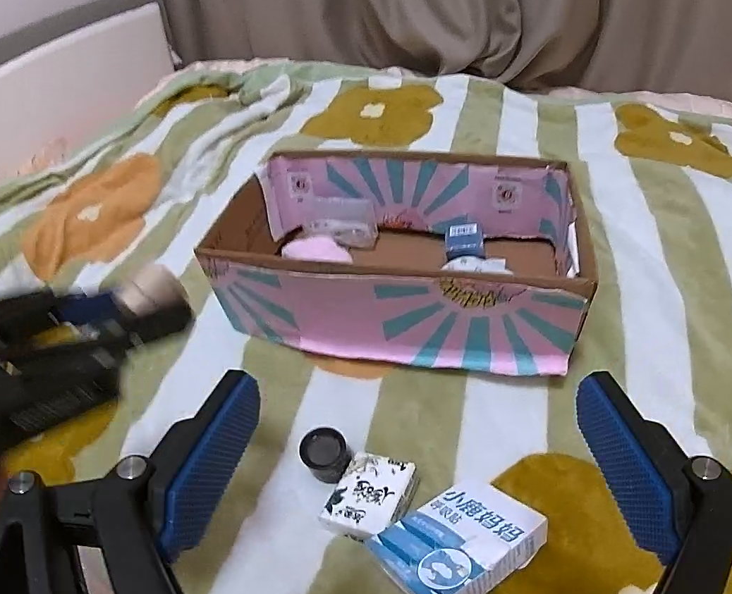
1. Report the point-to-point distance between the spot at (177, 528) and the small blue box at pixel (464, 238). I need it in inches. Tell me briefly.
Somewhere around 14.7 inches.
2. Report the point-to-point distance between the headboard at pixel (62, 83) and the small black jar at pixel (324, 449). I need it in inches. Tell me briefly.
Somewhere around 40.9 inches.
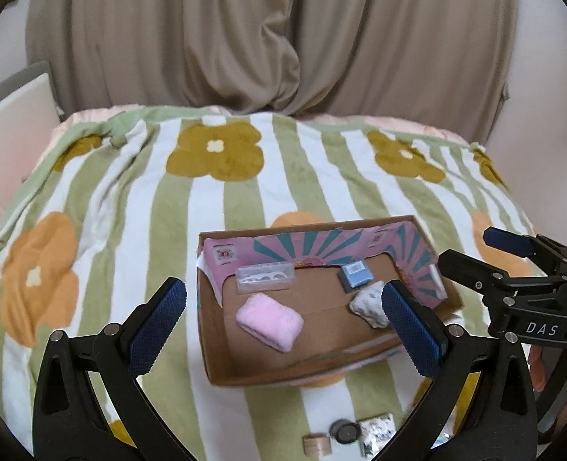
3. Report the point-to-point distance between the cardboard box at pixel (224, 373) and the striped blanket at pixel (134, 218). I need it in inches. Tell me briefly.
Somewhere around 13.1 inches.
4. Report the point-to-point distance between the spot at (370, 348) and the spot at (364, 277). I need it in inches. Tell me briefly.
Somewhere around 5.1 inches.
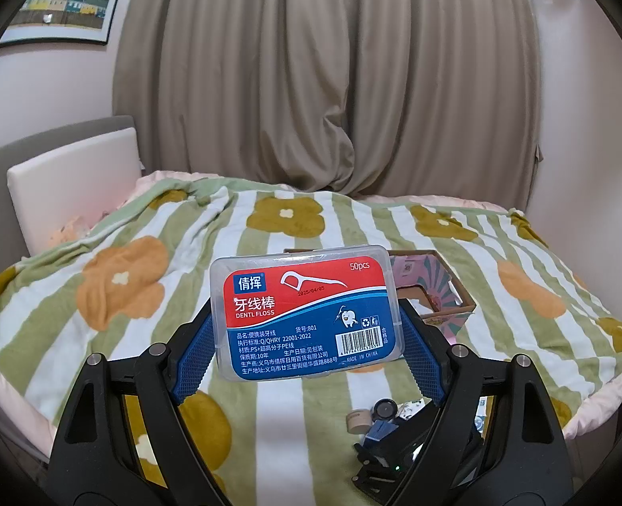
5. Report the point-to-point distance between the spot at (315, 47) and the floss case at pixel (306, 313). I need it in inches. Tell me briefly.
Somewhere around 39.2 inches.
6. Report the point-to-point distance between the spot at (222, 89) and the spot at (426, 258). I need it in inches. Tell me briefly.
Somewhere around 39.0 inches.
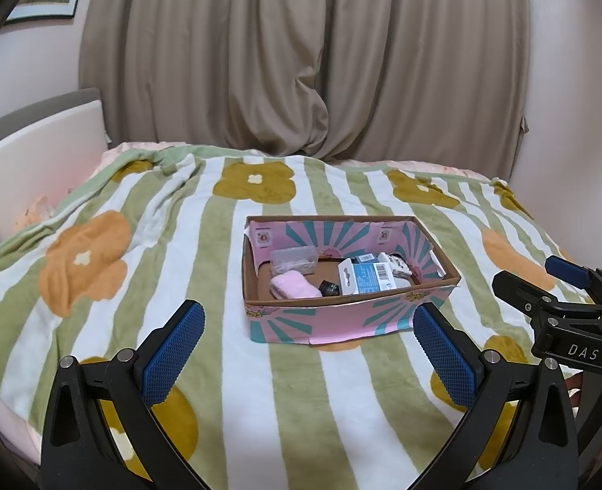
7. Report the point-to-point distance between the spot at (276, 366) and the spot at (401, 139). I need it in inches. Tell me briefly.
Somewhere around 42.5 inches.
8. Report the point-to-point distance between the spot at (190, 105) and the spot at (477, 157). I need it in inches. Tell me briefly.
Somewhere around 55.6 inches.
